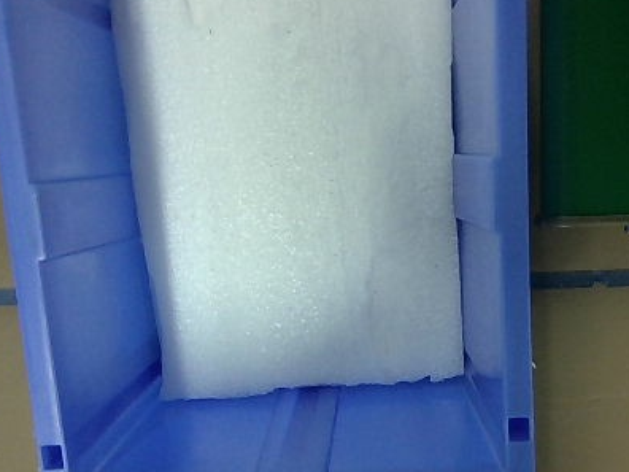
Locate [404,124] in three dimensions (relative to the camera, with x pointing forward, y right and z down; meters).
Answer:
(0.388, 0.047, -0.058)

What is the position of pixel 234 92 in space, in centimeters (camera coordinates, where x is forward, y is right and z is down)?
(39.3, -4.1, -7.3)

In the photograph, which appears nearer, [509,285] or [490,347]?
[509,285]

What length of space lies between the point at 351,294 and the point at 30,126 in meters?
0.177

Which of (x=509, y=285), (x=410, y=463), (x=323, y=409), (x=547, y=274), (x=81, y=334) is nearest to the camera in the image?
(x=509, y=285)

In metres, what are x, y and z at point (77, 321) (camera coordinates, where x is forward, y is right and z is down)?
(0.336, -0.105, 0.039)

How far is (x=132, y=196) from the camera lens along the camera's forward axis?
405 millimetres

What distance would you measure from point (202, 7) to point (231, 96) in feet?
0.149

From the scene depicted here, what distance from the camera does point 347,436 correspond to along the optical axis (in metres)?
0.350

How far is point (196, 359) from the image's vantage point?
1.344ft

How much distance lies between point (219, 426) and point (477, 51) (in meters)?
0.219

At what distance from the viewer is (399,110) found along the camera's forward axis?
38.7 cm

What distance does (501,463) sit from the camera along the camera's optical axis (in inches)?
11.94

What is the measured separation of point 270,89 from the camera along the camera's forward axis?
391mm

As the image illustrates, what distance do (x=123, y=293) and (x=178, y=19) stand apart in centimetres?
14.1

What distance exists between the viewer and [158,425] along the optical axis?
1.254 feet

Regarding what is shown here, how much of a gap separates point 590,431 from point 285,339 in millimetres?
195

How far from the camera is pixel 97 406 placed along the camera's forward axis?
0.348m

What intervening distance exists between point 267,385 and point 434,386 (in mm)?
92

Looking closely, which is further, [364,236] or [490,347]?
[364,236]

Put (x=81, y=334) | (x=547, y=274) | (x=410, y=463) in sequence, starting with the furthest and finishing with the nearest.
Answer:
(x=547, y=274) > (x=81, y=334) > (x=410, y=463)

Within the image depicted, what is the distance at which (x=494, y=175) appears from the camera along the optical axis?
0.293 meters
